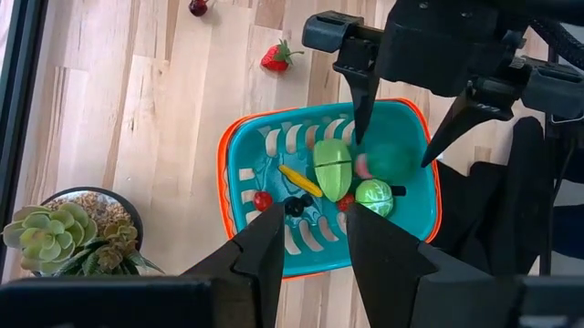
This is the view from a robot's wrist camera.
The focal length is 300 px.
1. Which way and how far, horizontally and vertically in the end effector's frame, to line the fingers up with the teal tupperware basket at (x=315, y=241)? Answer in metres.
Shift 0.015 metres right and 0.156 metres down.
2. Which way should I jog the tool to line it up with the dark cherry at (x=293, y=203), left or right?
Left, no doubt.
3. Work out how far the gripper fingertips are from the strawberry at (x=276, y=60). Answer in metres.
0.300 metres in a straight line.
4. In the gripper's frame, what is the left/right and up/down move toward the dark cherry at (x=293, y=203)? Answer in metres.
It's 0.012 metres left and 0.117 metres down in the gripper's frame.
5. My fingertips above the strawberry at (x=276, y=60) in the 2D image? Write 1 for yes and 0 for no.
0.
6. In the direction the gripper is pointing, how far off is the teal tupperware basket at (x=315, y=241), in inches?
8.4 inches from the fingertips.
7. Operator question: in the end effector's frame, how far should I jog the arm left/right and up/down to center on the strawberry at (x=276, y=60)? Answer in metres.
To center the strawberry at (x=276, y=60) on the tool axis, the gripper moves 0.032 metres left and 0.054 metres up.
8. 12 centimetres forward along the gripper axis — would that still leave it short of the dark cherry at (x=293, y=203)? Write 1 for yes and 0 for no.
1
